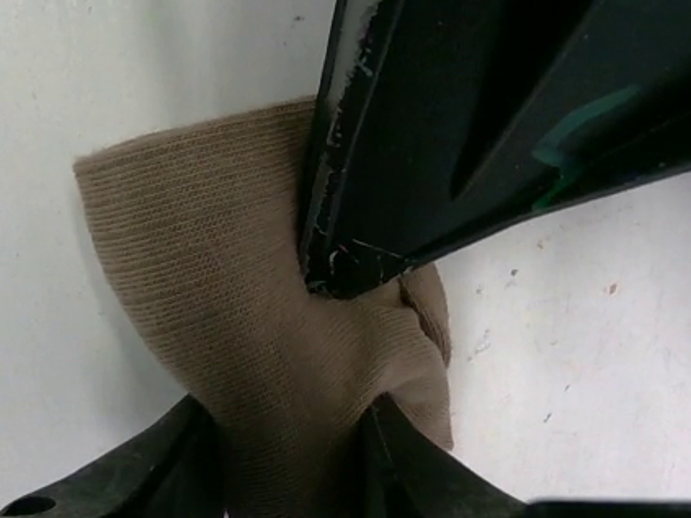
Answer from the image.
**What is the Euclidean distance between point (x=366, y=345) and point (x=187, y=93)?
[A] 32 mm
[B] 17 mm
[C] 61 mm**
C

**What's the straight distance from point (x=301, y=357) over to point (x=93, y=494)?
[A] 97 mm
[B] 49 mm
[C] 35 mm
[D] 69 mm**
B

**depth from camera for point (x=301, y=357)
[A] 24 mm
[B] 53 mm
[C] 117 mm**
C

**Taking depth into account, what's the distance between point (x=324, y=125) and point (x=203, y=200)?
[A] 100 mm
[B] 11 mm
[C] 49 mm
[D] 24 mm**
D

